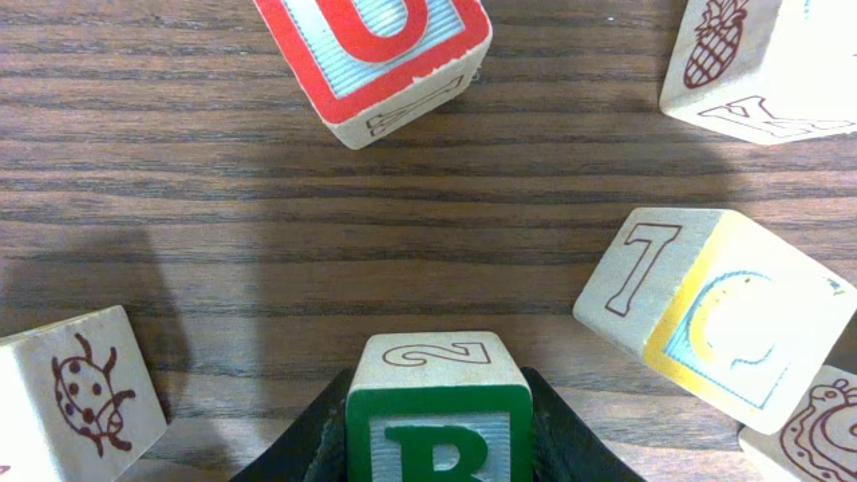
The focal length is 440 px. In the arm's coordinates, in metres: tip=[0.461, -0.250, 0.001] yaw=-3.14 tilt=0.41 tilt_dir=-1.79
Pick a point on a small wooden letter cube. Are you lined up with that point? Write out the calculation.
Small wooden letter cube: pixel (82, 415)
Going straight down, the gripper lands at: (427, 395)
Offset right in the picture ≈ -0.061 m
Offset up in the picture ≈ 0.005 m (as if seen from straight overhead; perspective puts the point's pixel below the landing spot)
Picture right, in the arm's axes = (cos(yaw), sin(yaw)) = (cos(-3.14), sin(-3.14)) = (-1.000, -0.002)
Picture up, in the arm's axes = (-sin(yaw), cos(yaw)) = (0.002, -1.000)
Move = offset right × picture right + offset up × picture up = -0.061 × (-1.000, -0.002) + 0.005 × (0.002, -1.000) = (0.061, -0.005) m
New position = tip + move = (0.461, -0.250) + (0.061, -0.005) = (0.522, -0.255) m
Distance to move = √(0.061² + (-0.005)²) = 0.061 m
Lined up (within 0.02 m)? 0.061 ≥ 0.02, so no
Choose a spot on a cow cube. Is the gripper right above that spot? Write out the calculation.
Cow cube: pixel (763, 64)
Going straight down, the gripper lands at: (427, 395)
Offset right in the picture ≈ 0.053 m
Offset up in the picture ≈ 0.065 m
Picture right, in the arm's axes = (cos(yaw), sin(yaw)) = (cos(-3.14), sin(-3.14)) = (-1.000, -0.002)
Picture up, in the arm's axes = (-sin(yaw), cos(yaw)) = (0.002, -1.000)
Move = offset right × picture right + offset up × picture up = 0.053 × (-1.000, -0.002) + 0.065 × (0.002, -1.000) = (-0.053, -0.065) m
New position = tip + move = (0.461, -0.250) + (-0.053, -0.065) = (0.408, -0.315) m
Distance to move = √((-0.053)² + (-0.065)²) = 0.084 m
Lined up (within 0.02 m)? 0.084 ≥ 0.02, so no
